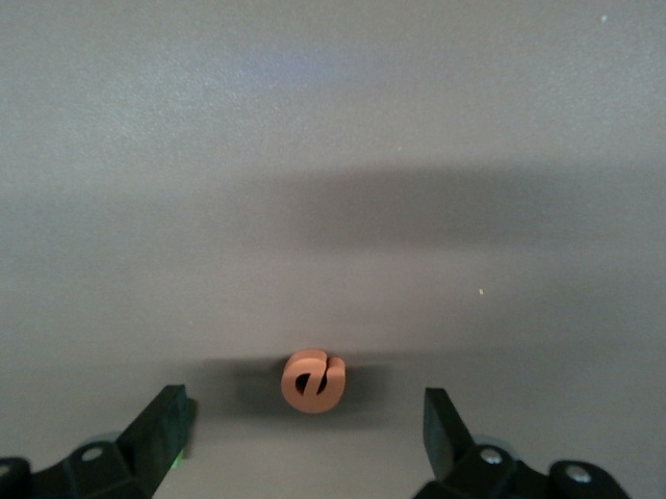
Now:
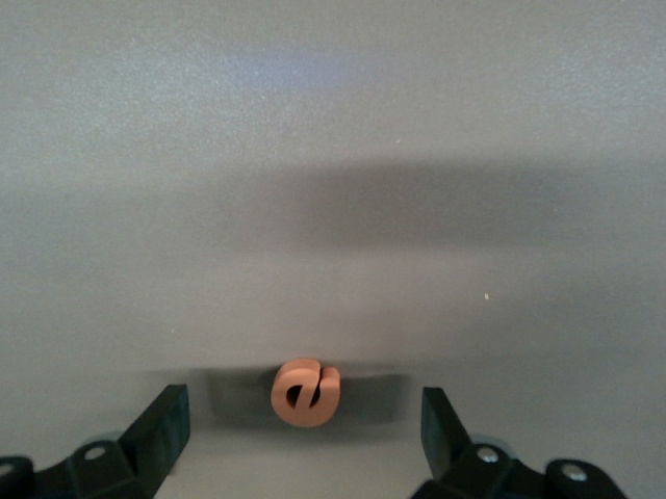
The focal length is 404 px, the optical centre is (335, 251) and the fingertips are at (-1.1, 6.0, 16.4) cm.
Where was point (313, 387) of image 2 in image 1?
[320, 375]
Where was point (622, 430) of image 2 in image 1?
[608, 418]
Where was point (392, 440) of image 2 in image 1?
[395, 424]
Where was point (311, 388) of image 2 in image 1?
[318, 376]
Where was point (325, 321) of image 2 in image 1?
[331, 314]
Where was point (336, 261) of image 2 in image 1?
[342, 259]
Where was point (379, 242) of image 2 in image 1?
[381, 242]
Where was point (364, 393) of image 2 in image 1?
[368, 381]
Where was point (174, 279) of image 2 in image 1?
[192, 274]
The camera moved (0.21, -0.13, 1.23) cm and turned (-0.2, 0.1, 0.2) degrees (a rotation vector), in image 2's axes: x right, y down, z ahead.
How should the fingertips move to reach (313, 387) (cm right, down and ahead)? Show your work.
Match in image 1: (320, 375)
Lens distortion: small
Without the rotation = (320, 375) rotated by (0.2, -0.1, -0.2) degrees = (320, 374)
Parallax in y = 374 − 387 = -13 px
Pixels from centre = 374 − 251 = 123 px
Depth = (focal length × move down − pixels from centre × move ahead) ÷ parallax = (404 × (-0.13) − 123 × 1.23) ÷ (-13) = (-52.52 − 151.29) ÷ (-13) = -203.81 ÷ (-13) = 15.7 cm
Right of the camera = (x − centre x) × depth ÷ focal length = (313 − 335) × 15.7 ÷ 404 = -0.9 cm
Down from the camera = (y − centre y) × depth ÷ focal length = (387 − 251) × 15.7 ÷ 404 = 5.3 cm
Offset = (right, down, depth) − fingertips = (-0.9, 5.3, 15.7) − (-1.1, 6.0, 16.4) = (0.2, -0.7, -0.7) cm
If I closed now, would that point be between the fingertips? yes
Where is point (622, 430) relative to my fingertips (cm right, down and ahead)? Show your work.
Match in image 1: (608, 418)
Lens distortion: small
Without the rotation = (608, 418) rotated by (0.2, -0.1, -0.2) degrees = (607, 415)
Parallax in x = 607 − 622 = -15 px
Pixels from centre = 607 − 335 = 272 px
Depth = (focal length × move right − pixels from centre × move ahead) ÷ parallax = (404 × 0.21 − 272 × 1.23) ÷ (-15) = (84.84 − 334.56) ÷ (-15) = -249.72 ÷ (-15) = 16.6 cm
Right of the camera ≈ 11.9 cm
Down from the camera ≈ 7.5 cm
Offset = (right, down, depth) − fingertips = (11.9, 7.5, 16.6) − (-1.1, 6.0, 16.4) = (13.0, 1.5, 0.2) cm
If I closed now, would that point be between the fingertips? no
